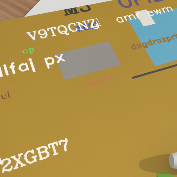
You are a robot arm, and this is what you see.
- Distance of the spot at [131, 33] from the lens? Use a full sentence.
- The spot at [131, 33] is at a depth of 14.9 cm.
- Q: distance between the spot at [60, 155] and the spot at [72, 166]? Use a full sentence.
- The distance separating the spot at [60, 155] and the spot at [72, 166] is roughly 0.7 cm.
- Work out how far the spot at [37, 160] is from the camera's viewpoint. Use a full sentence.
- In camera coordinates, the spot at [37, 160] has a depth of 11.1 cm.
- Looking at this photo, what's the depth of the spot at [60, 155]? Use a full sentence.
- The spot at [60, 155] is at a depth of 11.2 cm.
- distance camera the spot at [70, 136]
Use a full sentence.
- The depth at the spot at [70, 136] is 11.7 cm.
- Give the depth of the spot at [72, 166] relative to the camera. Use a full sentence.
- The range from the camera to the spot at [72, 166] is 11.0 cm.
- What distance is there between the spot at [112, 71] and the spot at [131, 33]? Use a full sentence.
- From the spot at [112, 71] to the spot at [131, 33] it is 2.8 cm.
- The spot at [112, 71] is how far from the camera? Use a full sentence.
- Seen from the camera, the spot at [112, 71] lies at a depth of 13.5 cm.
